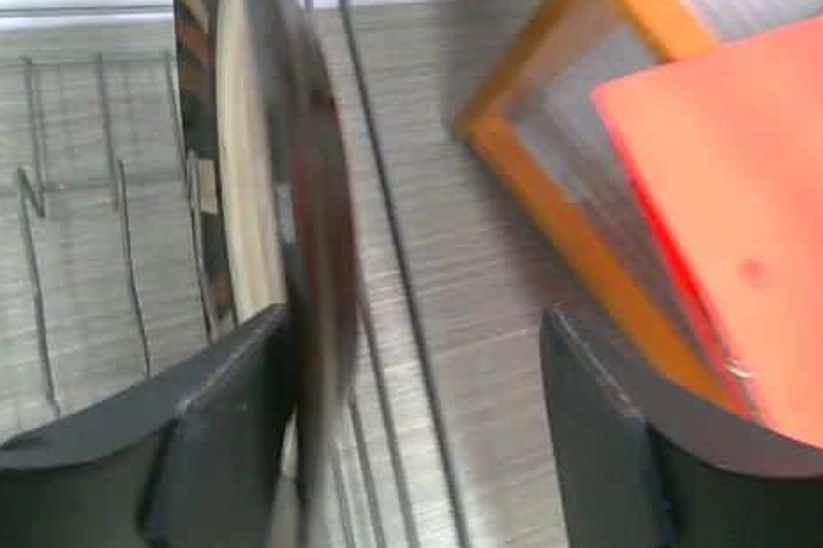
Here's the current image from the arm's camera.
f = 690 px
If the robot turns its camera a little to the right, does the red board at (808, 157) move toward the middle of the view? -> yes
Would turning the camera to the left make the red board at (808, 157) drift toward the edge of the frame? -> yes
